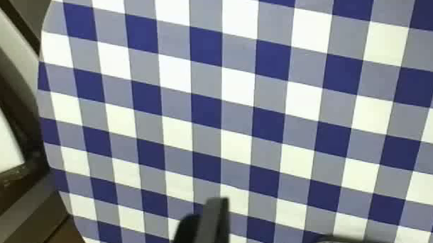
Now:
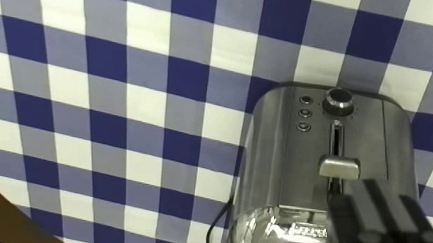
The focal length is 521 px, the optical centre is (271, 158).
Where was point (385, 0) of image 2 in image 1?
[391, 188]
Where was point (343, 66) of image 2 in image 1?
[367, 226]
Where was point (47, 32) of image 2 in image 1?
[169, 200]
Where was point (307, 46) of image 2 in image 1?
[341, 213]
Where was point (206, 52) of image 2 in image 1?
[272, 215]
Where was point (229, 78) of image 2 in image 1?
[289, 230]
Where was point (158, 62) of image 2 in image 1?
[241, 220]
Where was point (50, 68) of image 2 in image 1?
[169, 220]
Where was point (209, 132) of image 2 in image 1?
out of view
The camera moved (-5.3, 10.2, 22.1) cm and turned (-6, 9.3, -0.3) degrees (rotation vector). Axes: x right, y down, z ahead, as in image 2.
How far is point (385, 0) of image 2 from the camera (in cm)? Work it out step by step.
Same point in image 1: (391, 188)
Lens distortion: small
Corrected for the turn = (391, 188) rotated by (6, -9.3, 0.3) degrees = (304, 134)
Shift in y = 134 - 0 = 134 px
Pixels from centre = 134 - 158 = -24 px
Depth = (focal length * move down - pixels from centre * move ahead) / shift = (521 * 10.2 - (-24) * 22.1) / 134 = (5314.2 - (-530.4)) / 134 = 5844.6 / 134 = 43.6 cm
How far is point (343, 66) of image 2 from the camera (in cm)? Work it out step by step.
Same point in image 1: (367, 226)
Lens distortion: small
Corrected for the turn = (367, 226) rotated by (6, -9.3, 0.3) degrees = (281, 171)
Shift in y = 171 - 66 = 105 px
Pixels from centre = 171 - 158 = 13 px
Depth = (focal length * move down - pixels from centre * move ahead) / shift = (521 * 10.2 - 13 * 22.1) / 105 = (5314.2 - 287.3) / 105 = 5026.9 / 105 = 47.9 cm
